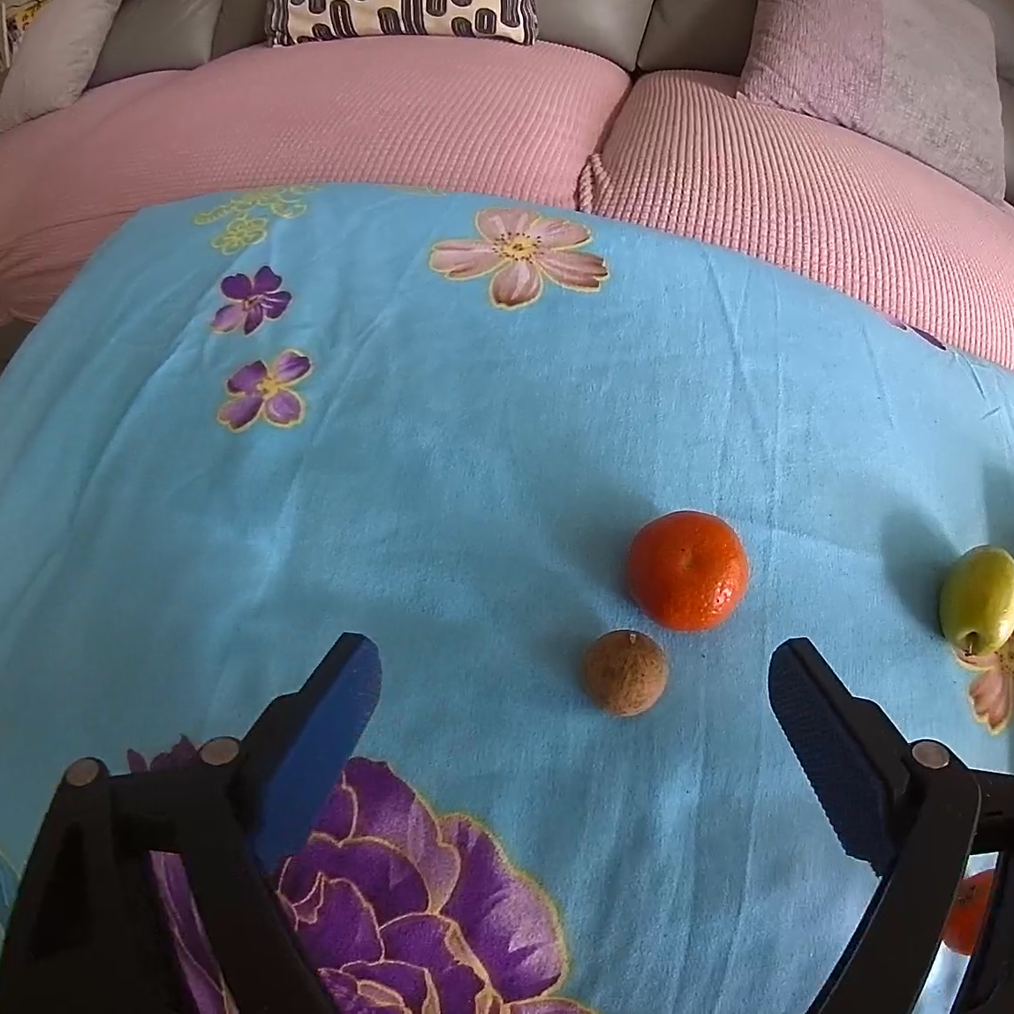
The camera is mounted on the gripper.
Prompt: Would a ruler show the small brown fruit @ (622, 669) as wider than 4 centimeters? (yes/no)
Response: no

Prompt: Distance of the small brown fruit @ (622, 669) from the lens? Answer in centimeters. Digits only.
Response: 14.8

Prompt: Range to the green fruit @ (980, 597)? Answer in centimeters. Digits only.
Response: 16.8

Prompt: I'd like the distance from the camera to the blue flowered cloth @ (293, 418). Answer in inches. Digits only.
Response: 7.5

